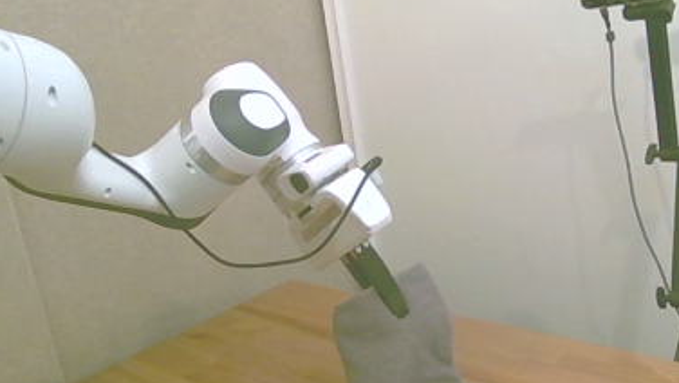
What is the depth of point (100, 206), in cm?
70.3
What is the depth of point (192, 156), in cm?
71.8
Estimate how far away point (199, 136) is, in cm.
70.9
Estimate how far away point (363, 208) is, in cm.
74.1
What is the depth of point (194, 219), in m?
0.775
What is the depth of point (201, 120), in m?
0.708
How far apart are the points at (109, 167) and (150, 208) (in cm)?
6.4
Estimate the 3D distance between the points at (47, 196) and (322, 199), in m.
0.268
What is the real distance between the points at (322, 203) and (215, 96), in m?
0.162
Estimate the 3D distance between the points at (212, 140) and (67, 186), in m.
0.138
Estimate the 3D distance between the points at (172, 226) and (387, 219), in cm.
23.3
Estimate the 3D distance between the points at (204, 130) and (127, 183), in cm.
9.6
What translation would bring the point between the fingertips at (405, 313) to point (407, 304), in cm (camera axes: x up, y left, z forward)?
1.1, -0.2, -0.5
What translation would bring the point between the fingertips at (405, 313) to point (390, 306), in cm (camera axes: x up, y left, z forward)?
1.0, 1.7, -0.8
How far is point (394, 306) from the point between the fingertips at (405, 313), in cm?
2.1
